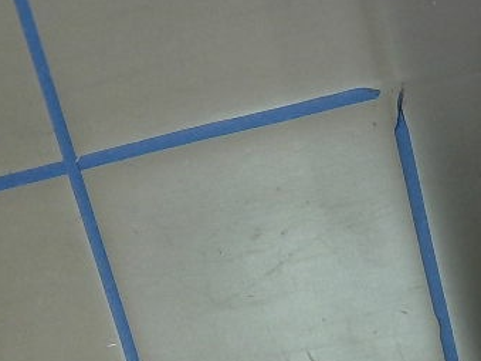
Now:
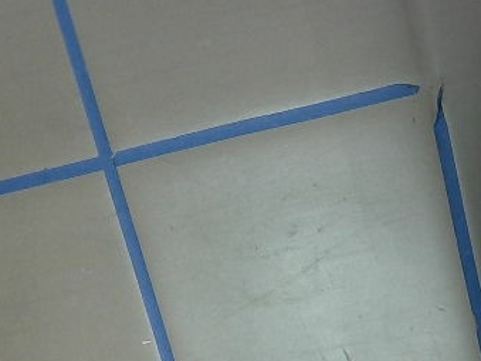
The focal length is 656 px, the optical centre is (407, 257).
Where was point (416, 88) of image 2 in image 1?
[377, 93]
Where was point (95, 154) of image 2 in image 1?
[60, 158]
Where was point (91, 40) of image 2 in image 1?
[55, 45]
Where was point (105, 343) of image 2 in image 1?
[72, 346]
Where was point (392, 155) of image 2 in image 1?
[354, 159]
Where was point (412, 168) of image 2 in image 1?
[374, 172]
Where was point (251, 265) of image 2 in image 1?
[216, 268]
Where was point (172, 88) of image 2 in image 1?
[135, 93]
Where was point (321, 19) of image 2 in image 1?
[282, 24]
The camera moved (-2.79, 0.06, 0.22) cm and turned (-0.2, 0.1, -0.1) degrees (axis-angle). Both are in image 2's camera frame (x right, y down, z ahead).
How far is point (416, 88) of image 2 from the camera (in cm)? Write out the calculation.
In image 1: (377, 93)
Lens distortion: small
Corrected for the turn = (377, 93) rotated by (0.2, -0.1, 0.1) degrees = (376, 90)
Disparity in x = 376 - 416 = -40 px
Pixels from centre = 376 - 407 = -31 px
Depth = (focal length * move right - pixels from centre * move ahead) / disparity = (656 * (-2.79) - (-31) * 0.22) / (-40) = (-1830.24 - (-6.82)) / (-40) = -1823.42 / (-40) = 45.6 cm
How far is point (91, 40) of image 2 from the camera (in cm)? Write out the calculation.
In image 1: (55, 45)
Lens distortion: small
Corrected for the turn = (55, 45) rotated by (0.2, -0.1, 0.1) degrees = (53, 42)
Disparity in x = 53 - 91 = -38 px
Pixels from centre = 53 - 407 = -354 px
Depth = (focal length * move right - pixels from centre * move ahead) / disparity = (656 * (-2.79) - (-354) * 0.22) / (-38) = (-1830.24 - (-77.88)) / (-38) = -1752.36 / (-38) = 46.1 cm
